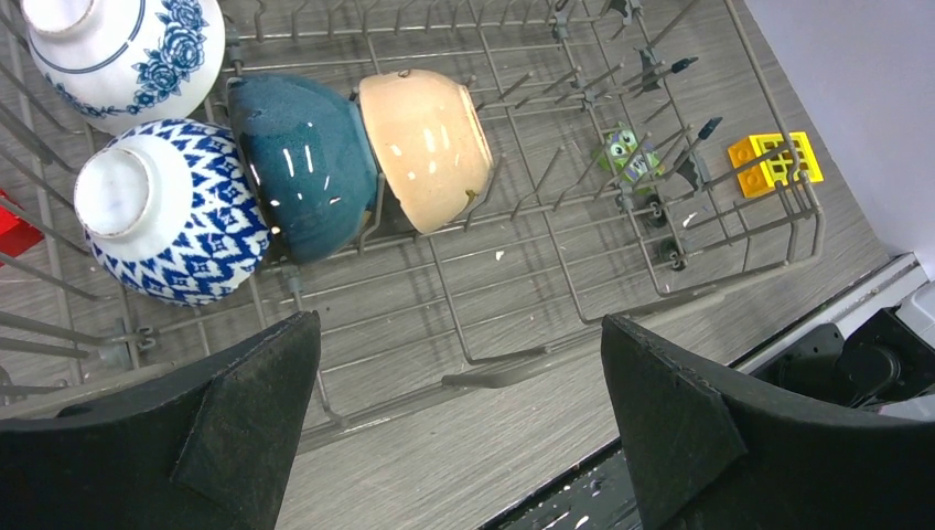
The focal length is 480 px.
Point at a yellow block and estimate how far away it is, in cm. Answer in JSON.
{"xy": [758, 179], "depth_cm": 53.8}
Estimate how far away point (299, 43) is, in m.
0.422
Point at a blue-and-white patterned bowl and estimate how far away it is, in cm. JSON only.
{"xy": [128, 54], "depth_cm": 26.7}
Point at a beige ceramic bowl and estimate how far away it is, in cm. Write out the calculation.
Position in the image: (417, 107)
Opposite edges: (402, 71), (456, 215)
Apparent size = sqrt((456 - 402)^2 + (215 - 71)^2) = 154 px
Actual size: about 9.9 cm
Distance = focal length * actual size / apparent size = 480 * 9.9 / 154 = 30.9 cm
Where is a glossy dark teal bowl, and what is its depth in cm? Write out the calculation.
Position in the image: (297, 124)
Opposite edges: (280, 74), (337, 251)
Apparent size = sqrt((337 - 280)^2 + (251 - 74)^2) = 186 px
Actual size: about 10.7 cm
Distance = focal length * actual size / apparent size = 480 * 10.7 / 186 = 27.6 cm
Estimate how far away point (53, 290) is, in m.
0.320
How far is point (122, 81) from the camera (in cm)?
27.3
